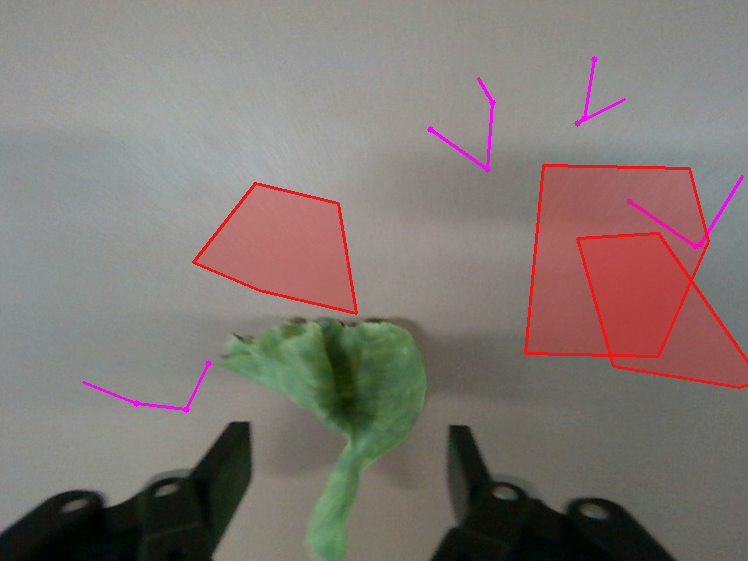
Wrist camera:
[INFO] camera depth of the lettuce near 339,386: 8 in
